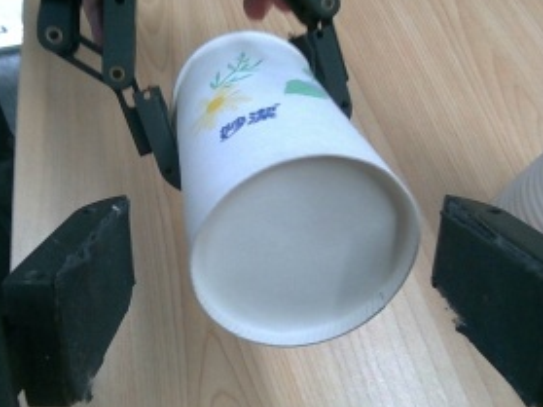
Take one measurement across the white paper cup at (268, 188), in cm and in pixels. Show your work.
Physical size ≈ 4.8 cm
Endpoints: (186, 197), (393, 175)
Size in pixels = √((393 - 186)² + (197 - 175)²) = 208 px
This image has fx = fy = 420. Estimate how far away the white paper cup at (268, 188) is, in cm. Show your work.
Depth = focal length × physical size / size in pixels = 420 × 4.8 / 208 = 9.7 cm
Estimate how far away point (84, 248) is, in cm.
7.3
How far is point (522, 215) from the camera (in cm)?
20.2
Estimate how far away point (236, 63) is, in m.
0.129
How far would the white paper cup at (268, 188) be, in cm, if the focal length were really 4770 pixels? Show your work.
Depth = focal length × physical size / size in pixels = 4770 × 4.8 / 208 = 110.1 cm
